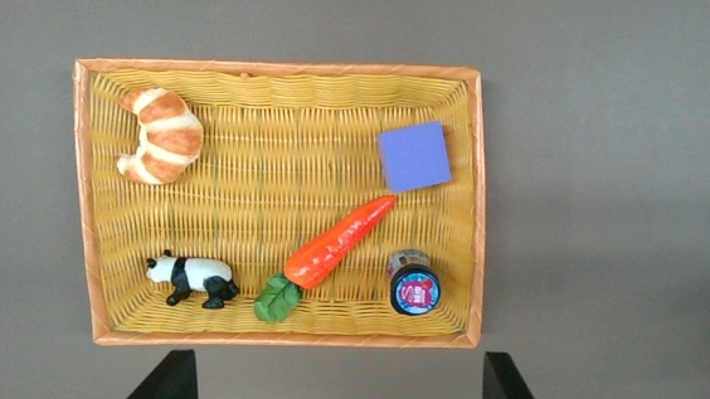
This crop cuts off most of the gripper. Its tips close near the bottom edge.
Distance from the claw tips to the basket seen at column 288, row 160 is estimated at 39.3 centimeters.
